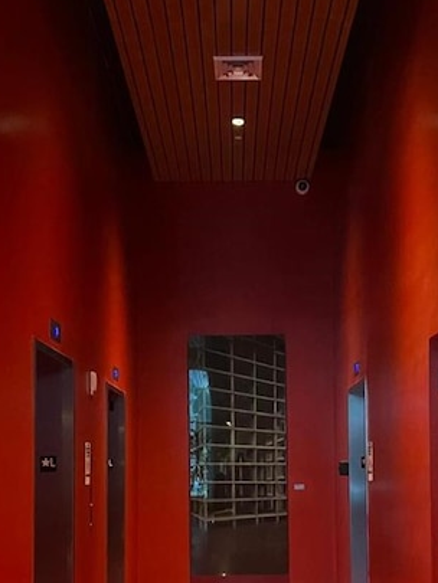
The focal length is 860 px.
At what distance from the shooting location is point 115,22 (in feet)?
18.8

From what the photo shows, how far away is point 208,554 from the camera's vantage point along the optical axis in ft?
28.2

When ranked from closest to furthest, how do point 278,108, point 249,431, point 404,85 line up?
point 404,85 < point 278,108 < point 249,431

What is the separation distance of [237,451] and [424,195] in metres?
4.76

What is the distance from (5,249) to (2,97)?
0.72 meters

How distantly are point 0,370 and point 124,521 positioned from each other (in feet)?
14.4

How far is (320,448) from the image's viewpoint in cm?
882

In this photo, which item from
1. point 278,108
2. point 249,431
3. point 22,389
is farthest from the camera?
point 249,431

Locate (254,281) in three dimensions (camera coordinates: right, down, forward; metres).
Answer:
(0.37, -0.09, 9.13)

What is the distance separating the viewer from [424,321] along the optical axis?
4.62 meters

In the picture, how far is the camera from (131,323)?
8795 millimetres

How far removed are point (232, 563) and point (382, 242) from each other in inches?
164

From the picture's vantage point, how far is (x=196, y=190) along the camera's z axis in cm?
928

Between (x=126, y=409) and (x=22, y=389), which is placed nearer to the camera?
(x=22, y=389)

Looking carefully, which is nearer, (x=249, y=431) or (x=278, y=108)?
(x=278, y=108)

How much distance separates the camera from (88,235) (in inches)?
250

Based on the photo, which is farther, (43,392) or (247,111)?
(247,111)

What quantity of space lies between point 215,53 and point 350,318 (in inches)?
106

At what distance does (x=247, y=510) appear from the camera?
8.70 metres

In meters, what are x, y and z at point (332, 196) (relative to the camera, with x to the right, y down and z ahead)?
(1.19, -0.97, 9.19)

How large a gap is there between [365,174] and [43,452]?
10.9ft

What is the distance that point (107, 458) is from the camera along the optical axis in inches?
275

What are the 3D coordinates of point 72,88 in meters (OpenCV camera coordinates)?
(-0.97, -1.32, 5.96)
